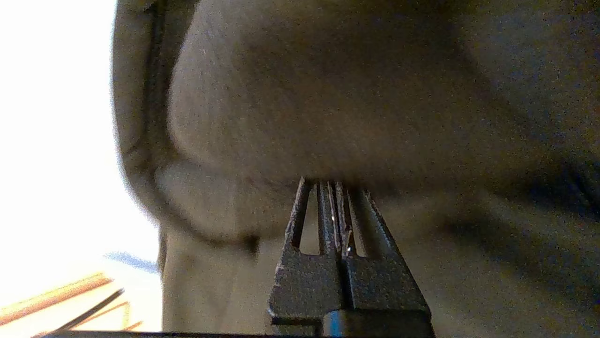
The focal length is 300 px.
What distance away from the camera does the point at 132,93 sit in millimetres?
205

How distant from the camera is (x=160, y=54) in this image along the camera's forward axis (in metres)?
0.205

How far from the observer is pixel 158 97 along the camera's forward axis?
0.207 m

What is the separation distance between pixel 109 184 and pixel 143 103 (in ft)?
0.521

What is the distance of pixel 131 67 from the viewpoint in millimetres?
202

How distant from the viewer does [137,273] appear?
309 millimetres

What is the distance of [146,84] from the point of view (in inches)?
8.16

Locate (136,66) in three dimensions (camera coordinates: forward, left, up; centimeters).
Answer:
(20.3, 11.2, 6.9)

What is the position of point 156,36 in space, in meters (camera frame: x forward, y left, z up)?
(0.199, 0.096, 0.088)

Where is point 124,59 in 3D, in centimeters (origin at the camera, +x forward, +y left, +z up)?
(19.9, 11.8, 7.3)

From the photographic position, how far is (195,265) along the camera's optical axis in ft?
0.714

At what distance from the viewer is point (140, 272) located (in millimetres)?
303

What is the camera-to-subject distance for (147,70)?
207 millimetres
